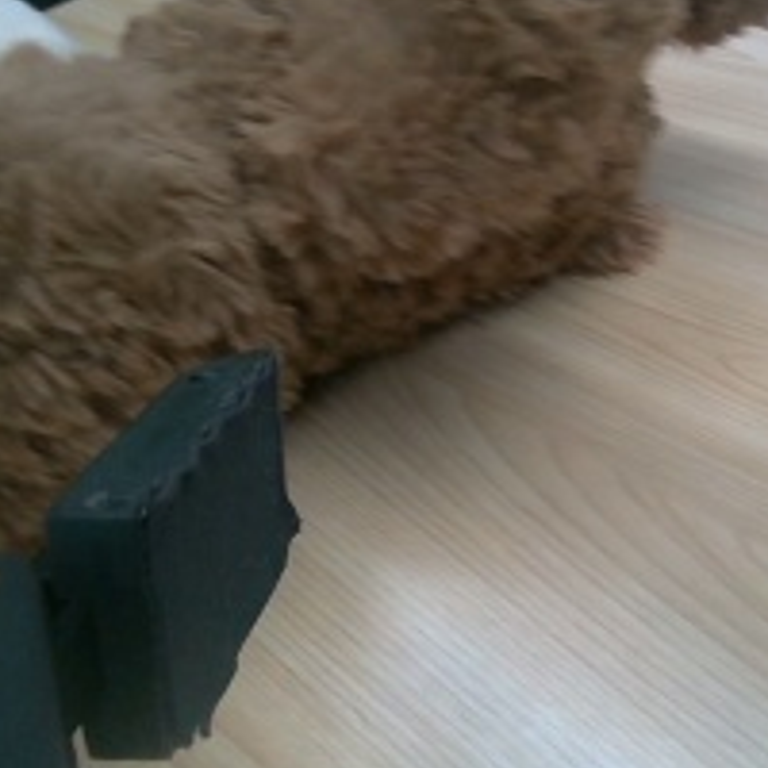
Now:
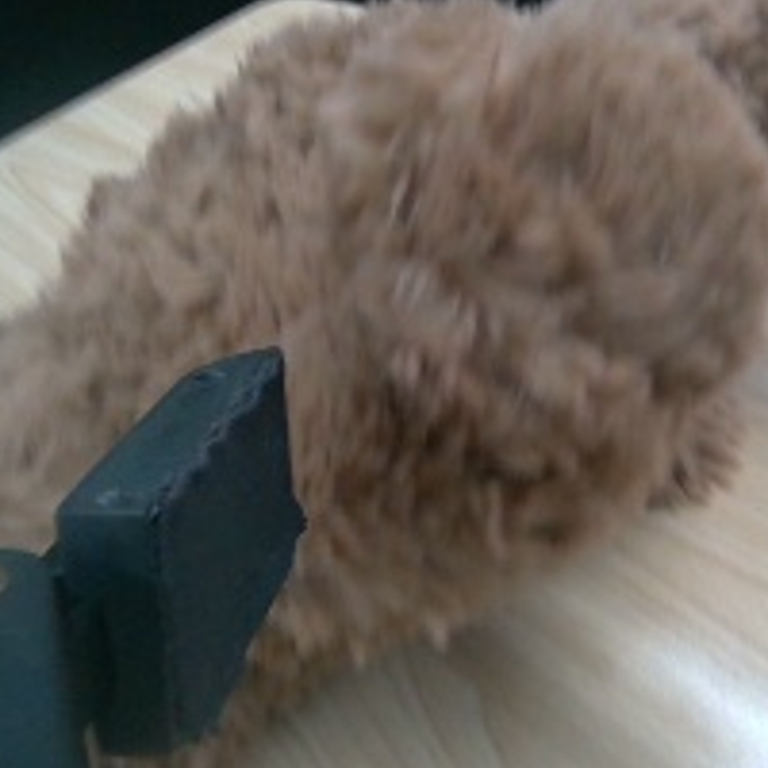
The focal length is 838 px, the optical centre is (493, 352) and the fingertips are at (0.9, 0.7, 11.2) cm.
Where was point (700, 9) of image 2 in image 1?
out of view
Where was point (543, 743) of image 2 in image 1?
[512, 418]
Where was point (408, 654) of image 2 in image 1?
[398, 366]
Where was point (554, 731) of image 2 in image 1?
[520, 411]
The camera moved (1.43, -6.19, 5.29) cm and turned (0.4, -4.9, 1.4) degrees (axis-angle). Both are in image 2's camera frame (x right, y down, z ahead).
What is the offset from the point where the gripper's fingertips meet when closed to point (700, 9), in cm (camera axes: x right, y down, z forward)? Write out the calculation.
In image 1: out of view, so can't triangulate
Depth by eye ≈ 16.2 cm
Right of the camera = (x − centre x) × depth / focal length = (700 − 493) × 16.2 / 838 = 4.0 cm
Down from the camera = (y − centre y) × depth / focal length = (9 − 352) × 16.2 / 838 = -6.6 cm
From the fingertips = (right, down, depth) − fingertips = (4.0, -6.6, 16.2) − (0.9, 0.7, 11.2) = (3.1, -7.3, 5.0) cm
Between the fingers? no
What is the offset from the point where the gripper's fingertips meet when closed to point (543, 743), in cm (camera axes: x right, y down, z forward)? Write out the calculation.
In image 1: (512, 418)
Lens distortion: small
Without the rotation = (512, 418) rotated by (-0.4, 4.9, -1.4) degrees = (586, 423)
Disparity in y = 423 − 743 = -320 px
Pixels from centre = 423 − 352 = 71 px
Depth = (focal length × move down − pixels from centre × move ahead) / disparity = (838 × (-6.19) − 71 × 5.29) / (-320) = (-5187.22 − 375.59) / (-320) = -5562.81 / (-320) = 17.4 cm
Right of the camera = (x − centre x) × depth / focal length = (543 − 493) × 17.4 / 838 = 1.0 cm
Down from the camera = (y − centre y) × depth / focal length = (743 − 352) × 17.4 / 838 = 8.1 cm
From the fingertips = (right, down, depth) − fingertips = (1.0, 8.1, 17.4) − (0.9, 0.7, 11.2) = (0.1, 7.4, 6.2) cm
Between the fingers? no
